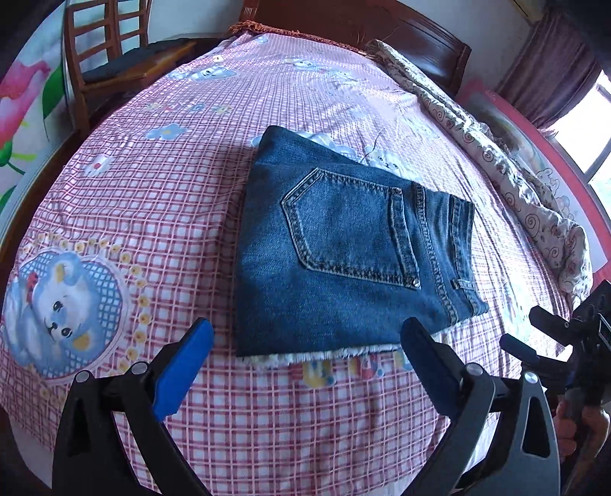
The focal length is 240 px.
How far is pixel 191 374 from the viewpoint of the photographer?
83mm

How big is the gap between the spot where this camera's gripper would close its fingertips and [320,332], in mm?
30

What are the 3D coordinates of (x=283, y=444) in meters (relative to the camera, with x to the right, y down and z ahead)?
(-0.017, 0.140, 0.133)

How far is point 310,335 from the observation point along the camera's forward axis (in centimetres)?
15.0

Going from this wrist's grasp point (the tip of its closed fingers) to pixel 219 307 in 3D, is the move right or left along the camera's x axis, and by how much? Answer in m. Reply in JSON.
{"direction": "left", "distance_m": 0.067}

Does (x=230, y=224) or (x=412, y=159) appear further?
(x=412, y=159)

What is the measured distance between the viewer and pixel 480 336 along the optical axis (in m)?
0.237

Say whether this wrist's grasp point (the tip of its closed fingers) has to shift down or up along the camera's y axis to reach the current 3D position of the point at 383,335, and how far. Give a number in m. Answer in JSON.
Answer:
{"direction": "down", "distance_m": 0.027}

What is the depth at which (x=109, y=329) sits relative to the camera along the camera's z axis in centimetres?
13.1

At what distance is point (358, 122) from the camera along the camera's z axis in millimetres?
442

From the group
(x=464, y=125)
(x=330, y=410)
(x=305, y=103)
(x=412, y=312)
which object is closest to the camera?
(x=330, y=410)

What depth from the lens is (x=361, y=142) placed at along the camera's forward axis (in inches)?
15.28

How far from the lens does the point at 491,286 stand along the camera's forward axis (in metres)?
0.302

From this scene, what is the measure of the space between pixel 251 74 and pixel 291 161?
18.24 inches

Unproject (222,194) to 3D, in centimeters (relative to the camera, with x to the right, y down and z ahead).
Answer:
(-8.7, -6.5, 23.1)

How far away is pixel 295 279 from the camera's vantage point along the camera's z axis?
178 mm

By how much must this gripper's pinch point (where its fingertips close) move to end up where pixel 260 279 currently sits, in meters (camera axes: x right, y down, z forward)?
(-0.032, -0.018, 0.037)

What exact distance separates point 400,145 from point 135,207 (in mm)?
501

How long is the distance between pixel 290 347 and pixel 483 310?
0.228m

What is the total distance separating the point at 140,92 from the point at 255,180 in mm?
415

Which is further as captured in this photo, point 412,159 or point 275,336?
point 412,159

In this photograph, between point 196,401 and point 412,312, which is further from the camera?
point 412,312

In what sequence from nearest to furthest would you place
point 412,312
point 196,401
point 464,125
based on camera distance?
1. point 196,401
2. point 412,312
3. point 464,125

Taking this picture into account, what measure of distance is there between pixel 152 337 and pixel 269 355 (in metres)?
0.093

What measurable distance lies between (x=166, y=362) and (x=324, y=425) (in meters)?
0.138

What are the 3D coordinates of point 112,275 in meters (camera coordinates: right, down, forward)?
(-0.167, 0.017, 0.153)

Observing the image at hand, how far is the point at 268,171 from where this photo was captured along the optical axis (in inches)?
8.46
